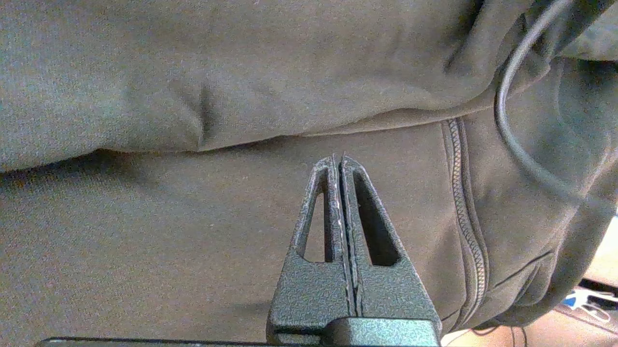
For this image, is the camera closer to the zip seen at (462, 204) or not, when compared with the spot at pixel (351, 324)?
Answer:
No.
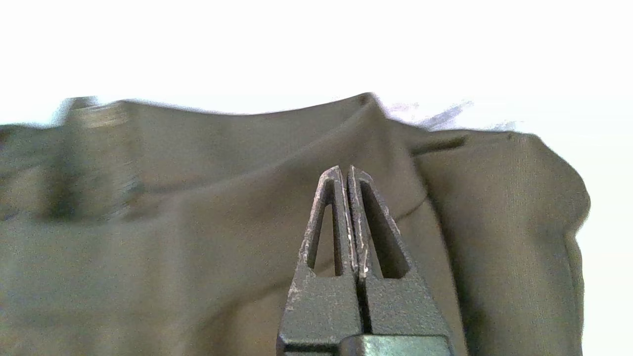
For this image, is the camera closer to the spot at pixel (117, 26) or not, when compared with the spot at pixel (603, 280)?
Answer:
No.
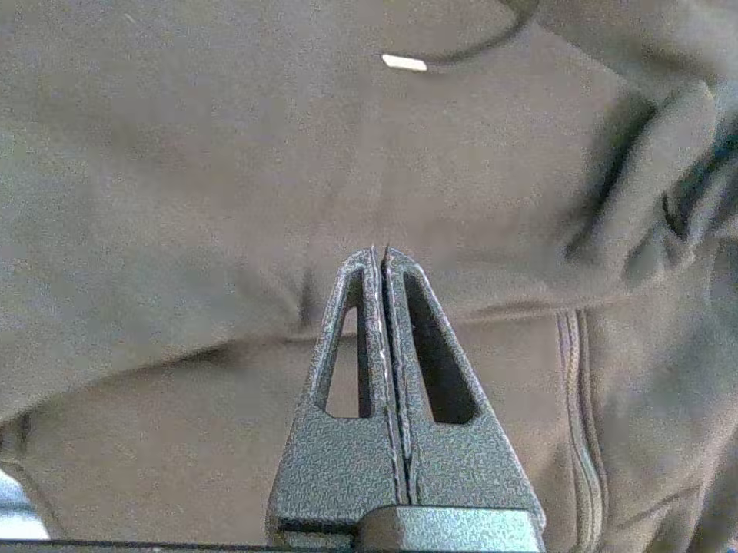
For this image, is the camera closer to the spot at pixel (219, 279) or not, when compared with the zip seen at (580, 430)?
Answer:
Yes.
